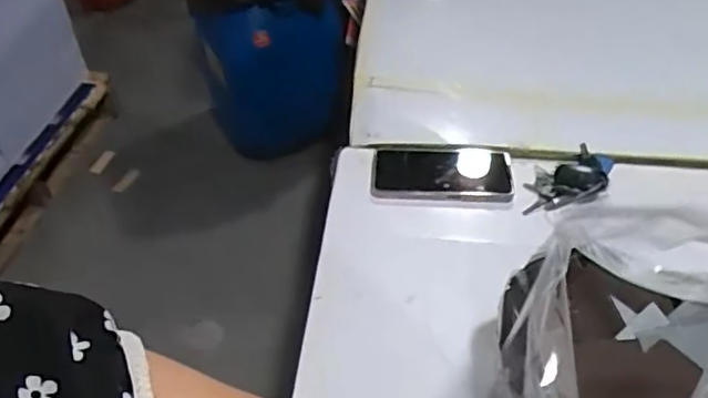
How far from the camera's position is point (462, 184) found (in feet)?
2.46

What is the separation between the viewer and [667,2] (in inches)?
51.85

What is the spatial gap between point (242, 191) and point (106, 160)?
0.42m

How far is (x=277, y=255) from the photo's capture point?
1.70m

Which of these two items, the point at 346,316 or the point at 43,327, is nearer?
the point at 43,327

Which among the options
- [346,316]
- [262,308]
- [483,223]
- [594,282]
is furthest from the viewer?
[262,308]

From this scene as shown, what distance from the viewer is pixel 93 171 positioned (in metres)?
1.80

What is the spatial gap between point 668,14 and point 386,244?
3.314 feet

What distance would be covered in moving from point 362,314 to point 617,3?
1107 millimetres

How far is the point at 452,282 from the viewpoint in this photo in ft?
2.14

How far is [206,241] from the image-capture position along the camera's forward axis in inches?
67.74

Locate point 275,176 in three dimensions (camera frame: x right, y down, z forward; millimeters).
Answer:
(-228, -64, 1803)

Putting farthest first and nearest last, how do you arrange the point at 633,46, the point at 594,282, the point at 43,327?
1. the point at 633,46
2. the point at 594,282
3. the point at 43,327

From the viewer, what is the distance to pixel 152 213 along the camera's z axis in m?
1.75

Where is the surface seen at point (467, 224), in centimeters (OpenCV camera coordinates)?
(12.9, 2.9, 70.5)

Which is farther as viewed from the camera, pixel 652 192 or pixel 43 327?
pixel 652 192

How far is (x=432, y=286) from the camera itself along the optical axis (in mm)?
650

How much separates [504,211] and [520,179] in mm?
59

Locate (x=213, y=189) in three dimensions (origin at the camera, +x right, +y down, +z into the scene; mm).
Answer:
(-404, -29, 1793)

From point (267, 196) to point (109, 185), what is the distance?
446 millimetres

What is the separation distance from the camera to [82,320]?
0.906ft

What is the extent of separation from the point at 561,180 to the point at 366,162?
23.9 cm

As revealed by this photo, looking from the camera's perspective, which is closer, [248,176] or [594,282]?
[594,282]
